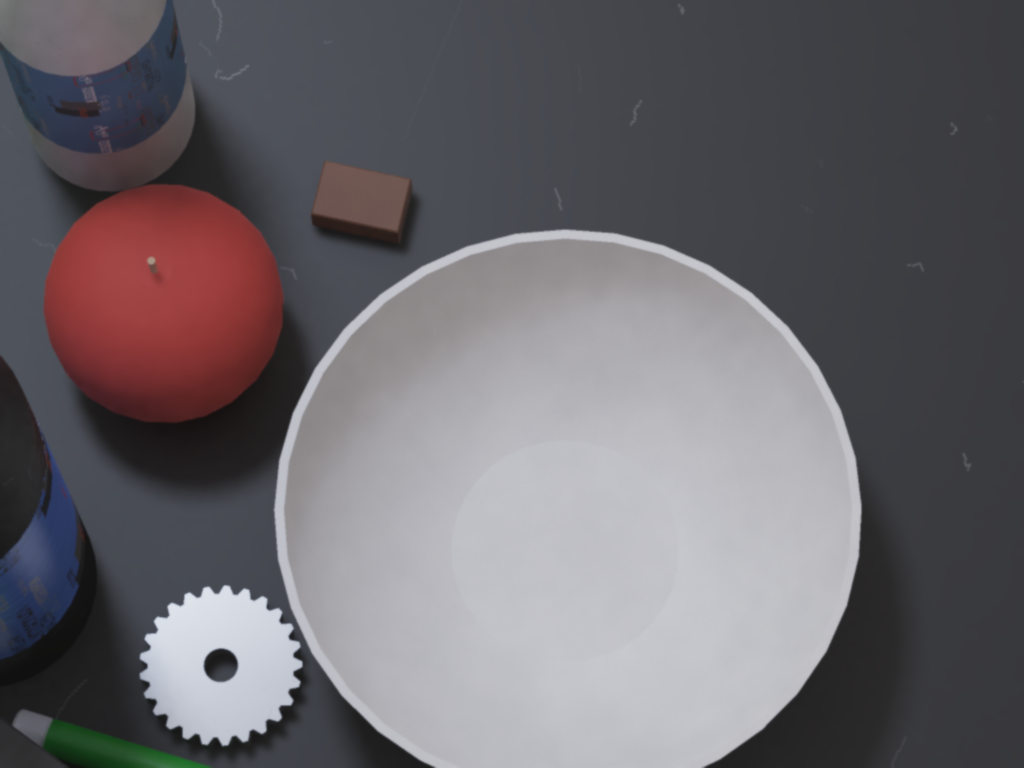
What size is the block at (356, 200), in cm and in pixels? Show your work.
Actual size ≈ 3.2 cm
Endpoints: (316, 192), (406, 211)
Size in the image = √((406 - 316)² + (211 - 192)²) = 92 px
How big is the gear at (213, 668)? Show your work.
Actual size ≈ 5.2 cm
Endpoints: (148, 668), (302, 668)
Size in the image = 302 - 148 = 154 px
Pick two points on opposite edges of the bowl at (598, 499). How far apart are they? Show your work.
Actual size ≈ 19.2 cm
Endpoints: (276, 499), (859, 499)
Size in the image = 859 - 276 = 583 px
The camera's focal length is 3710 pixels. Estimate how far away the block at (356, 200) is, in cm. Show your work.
Depth = focal length · actual size / size in the image = 3710 · 3.2 / 92 = 129.0 cm
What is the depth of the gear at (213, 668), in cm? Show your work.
Depth = focal length · actual size / size in the image = 3710 · 5.2 / 154 = 125.3 cm
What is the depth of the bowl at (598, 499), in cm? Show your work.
Depth = focal length · actual size / size in the image = 3710 · 19.2 / 583 = 122.2 cm
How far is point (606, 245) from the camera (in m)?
1.25
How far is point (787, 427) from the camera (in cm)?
125.8
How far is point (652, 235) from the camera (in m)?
1.31
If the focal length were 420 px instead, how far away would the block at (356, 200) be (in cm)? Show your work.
Depth = focal length · actual size / size in the image = 420 · 3.2 / 92 = 14.6 cm
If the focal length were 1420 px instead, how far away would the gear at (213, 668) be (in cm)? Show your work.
Depth = focal length · actual size / size in the image = 1420 · 5.2 / 154 = 47.9 cm
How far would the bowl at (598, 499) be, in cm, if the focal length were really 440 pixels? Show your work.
Depth = focal length · actual size / size in the image = 440 · 19.2 / 583 = 14.5 cm
